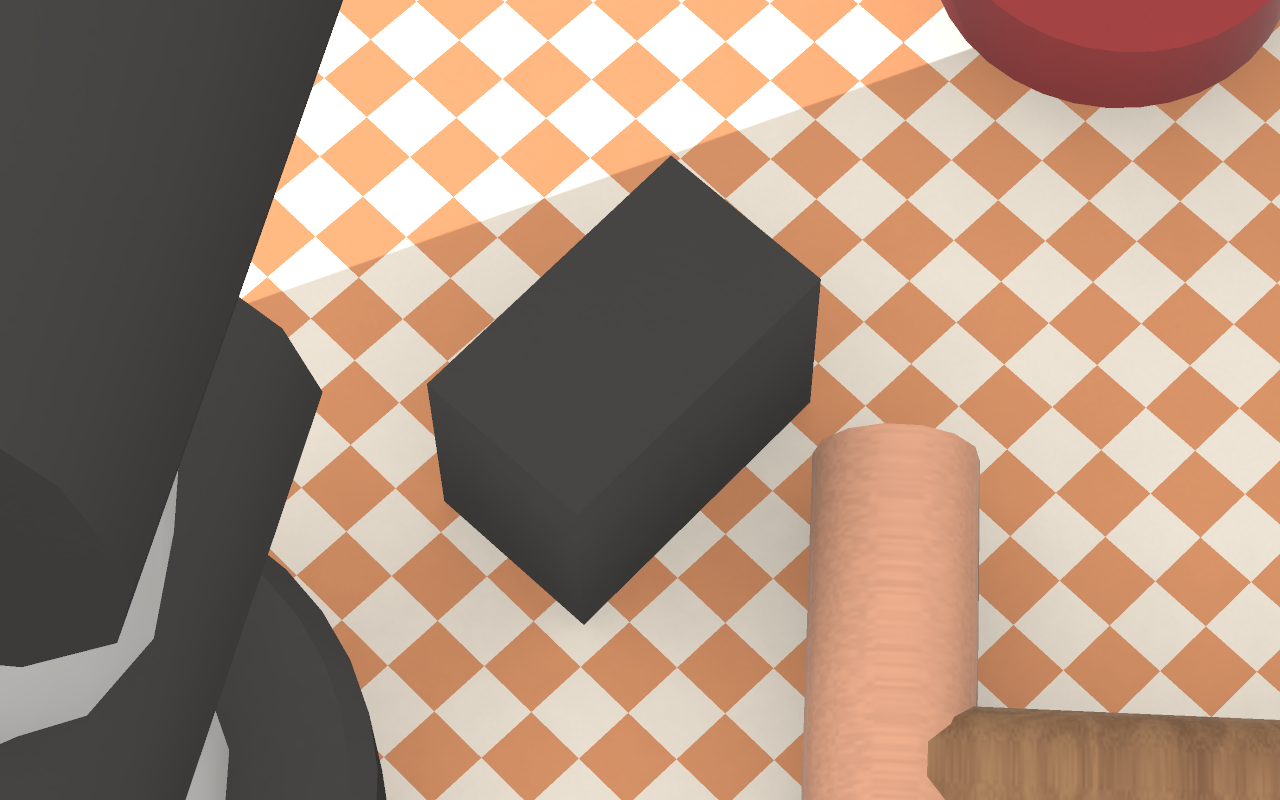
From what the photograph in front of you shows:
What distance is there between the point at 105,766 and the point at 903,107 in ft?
0.768

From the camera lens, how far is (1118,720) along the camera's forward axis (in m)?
0.538

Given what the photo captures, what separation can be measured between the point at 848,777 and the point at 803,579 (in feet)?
0.161

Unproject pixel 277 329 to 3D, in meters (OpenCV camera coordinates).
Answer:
(-0.046, -0.009, 0.451)

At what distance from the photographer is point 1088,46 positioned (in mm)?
590

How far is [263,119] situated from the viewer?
0.983 ft

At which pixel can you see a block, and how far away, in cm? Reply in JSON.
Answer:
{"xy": [626, 388], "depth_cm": 53.5}

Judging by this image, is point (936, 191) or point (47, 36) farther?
point (936, 191)

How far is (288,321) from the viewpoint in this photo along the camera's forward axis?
59.1cm

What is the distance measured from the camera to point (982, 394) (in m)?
0.585

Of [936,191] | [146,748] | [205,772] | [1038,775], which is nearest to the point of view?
[146,748]

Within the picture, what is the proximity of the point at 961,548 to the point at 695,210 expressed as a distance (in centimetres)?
6.7

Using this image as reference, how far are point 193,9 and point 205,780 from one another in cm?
22.8

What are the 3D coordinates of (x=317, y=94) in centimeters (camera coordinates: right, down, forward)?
(-5.6, -5.3, 61.0)

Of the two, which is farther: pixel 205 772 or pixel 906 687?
pixel 906 687

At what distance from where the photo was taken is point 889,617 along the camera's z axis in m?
0.540

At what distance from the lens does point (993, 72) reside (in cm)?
61.0

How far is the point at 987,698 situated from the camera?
56.2 cm
